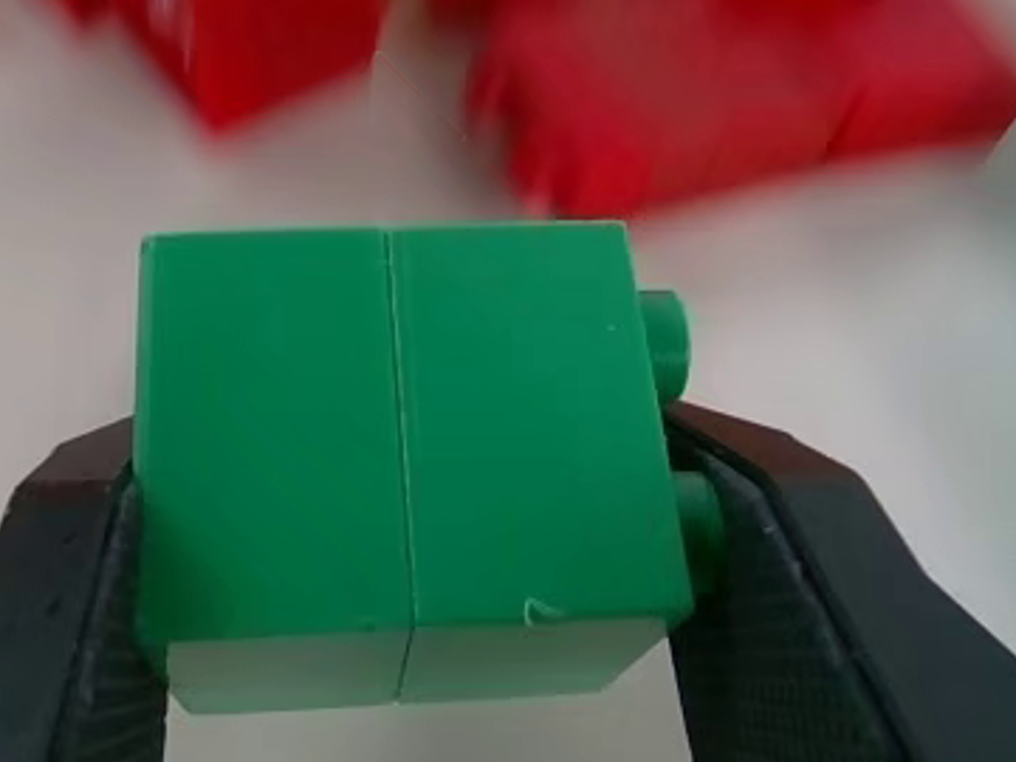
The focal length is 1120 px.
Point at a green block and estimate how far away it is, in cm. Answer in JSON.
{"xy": [410, 486], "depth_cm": 7.8}
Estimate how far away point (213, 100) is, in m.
0.15
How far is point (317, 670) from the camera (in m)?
0.08
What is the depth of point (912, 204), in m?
0.16
